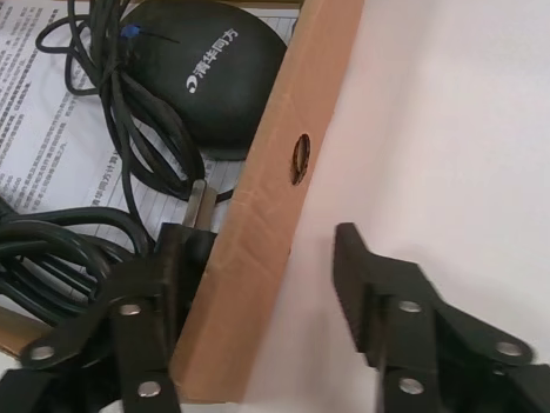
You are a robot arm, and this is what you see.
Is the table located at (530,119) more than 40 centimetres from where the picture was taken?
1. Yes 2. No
2. No
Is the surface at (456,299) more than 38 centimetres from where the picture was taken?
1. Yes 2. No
2. No
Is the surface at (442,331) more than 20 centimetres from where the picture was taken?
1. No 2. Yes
1. No
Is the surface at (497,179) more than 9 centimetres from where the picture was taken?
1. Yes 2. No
1. Yes
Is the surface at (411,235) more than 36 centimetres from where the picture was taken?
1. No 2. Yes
1. No
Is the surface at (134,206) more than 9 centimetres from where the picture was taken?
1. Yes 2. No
1. Yes
